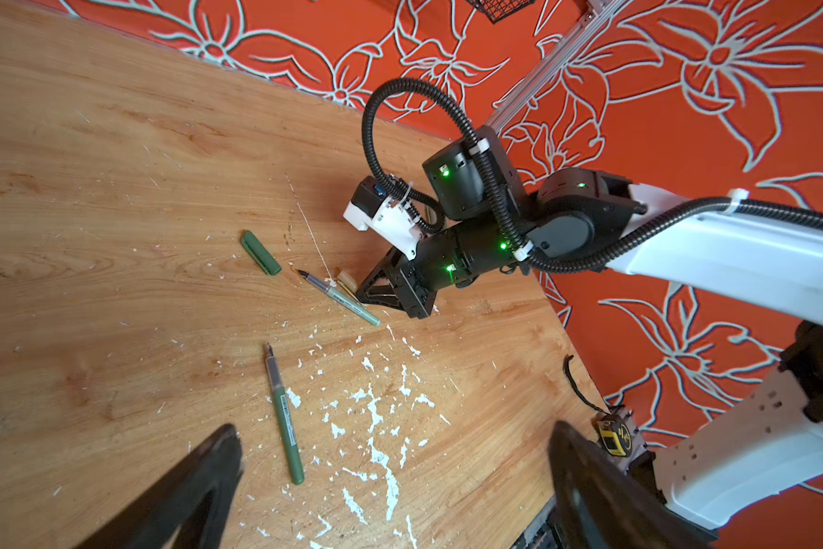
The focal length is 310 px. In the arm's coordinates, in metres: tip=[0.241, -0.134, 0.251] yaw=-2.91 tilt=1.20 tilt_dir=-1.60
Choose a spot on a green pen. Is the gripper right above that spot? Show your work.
Green pen: at (279, 398)
Where the gripper would land: (232, 487)
Gap right in the image ≈ 0.022 m
Gap up in the image ≈ 0.067 m
Image right, in the arm's axes = (cos(yaw), sin(yaw)) = (cos(-2.91), sin(-2.91)) = (-0.973, -0.230)
Image up, in the arm's axes = (-sin(yaw), cos(yaw)) = (0.230, -0.973)
Move = gap right · image right + gap up · image up = 0.022 · (-0.973, -0.230) + 0.067 · (0.230, -0.973) = (-0.006, -0.070) m
New position = tip + move = (0.241, -0.134) + (-0.006, -0.070) = (0.235, -0.204) m
Length of the move = √((-0.006)² + (-0.070)²) = 0.070 m
Lined up (within 0.02 m)? 0.070 ≥ 0.02, so no
